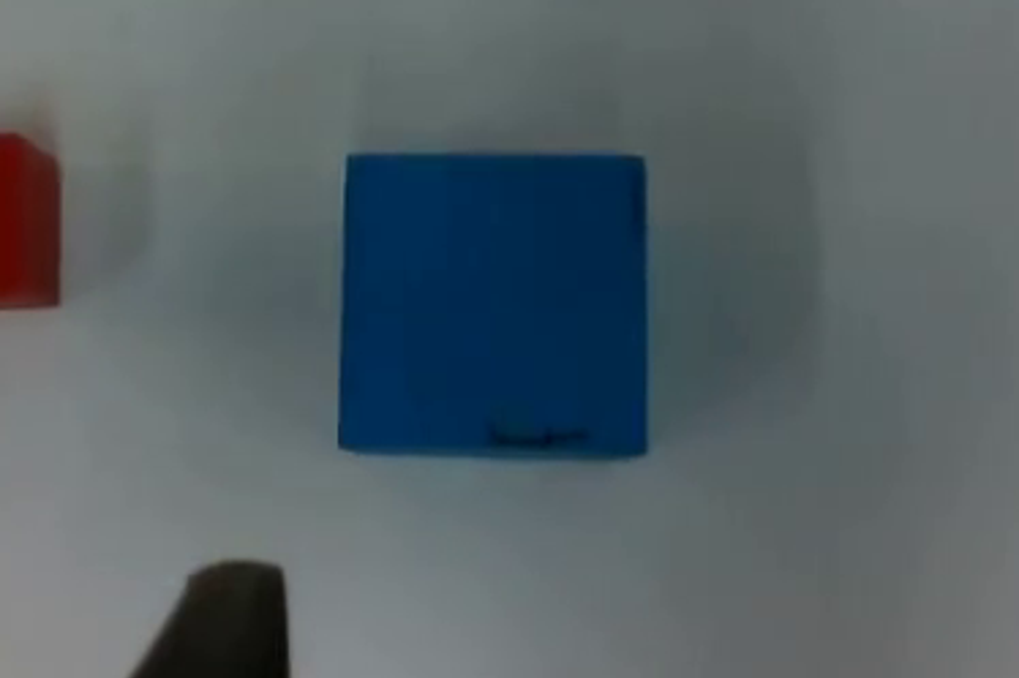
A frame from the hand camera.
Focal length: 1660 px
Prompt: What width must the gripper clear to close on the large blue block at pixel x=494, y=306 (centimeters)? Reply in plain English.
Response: Width-wise, the large blue block at pixel x=494, y=306 comes in at 4.9 cm.

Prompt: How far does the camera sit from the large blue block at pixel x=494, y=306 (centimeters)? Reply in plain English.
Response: In this image, the depth of the large blue block at pixel x=494, y=306 is roughly 26.8 cm.

